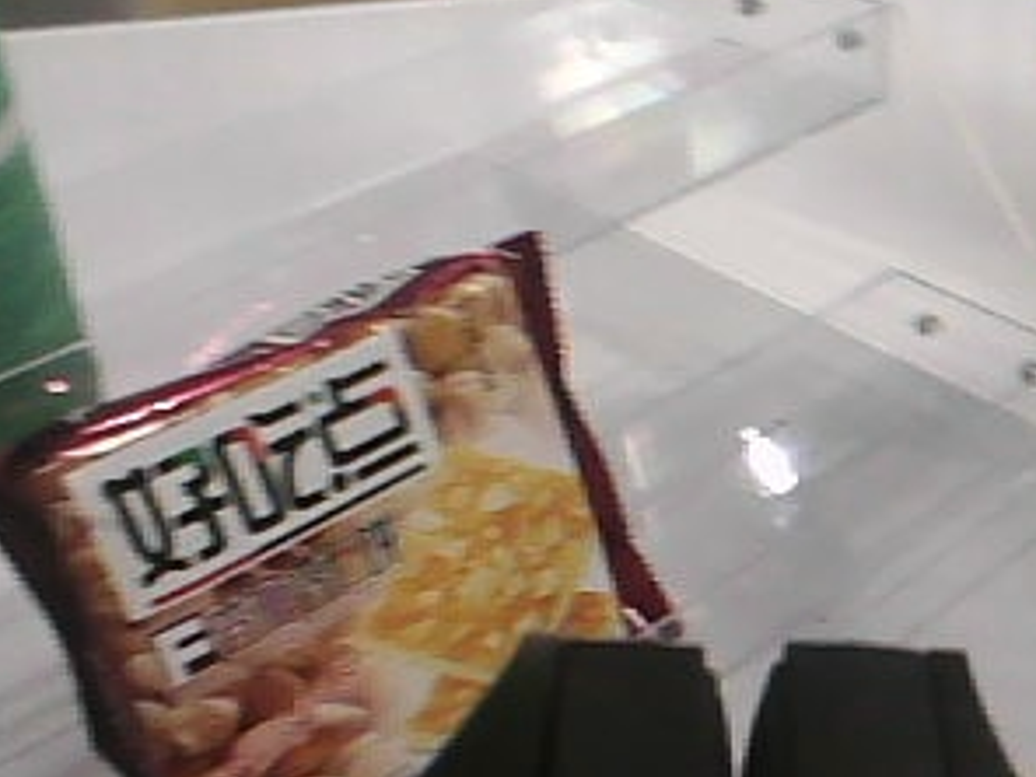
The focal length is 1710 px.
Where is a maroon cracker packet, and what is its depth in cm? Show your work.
Position in the image: (295, 551)
Edge pixels: (82, 696), (605, 460)
Size in the image = √((605 - 82)² + (696 - 460)²) = 574 px
True size ≈ 13.8 cm
Distance = focal length · true size / size in the image = 1710 · 13.8 / 574 = 41.1 cm
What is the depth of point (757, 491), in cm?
54.4
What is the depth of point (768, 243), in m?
0.682
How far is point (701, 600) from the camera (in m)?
0.500
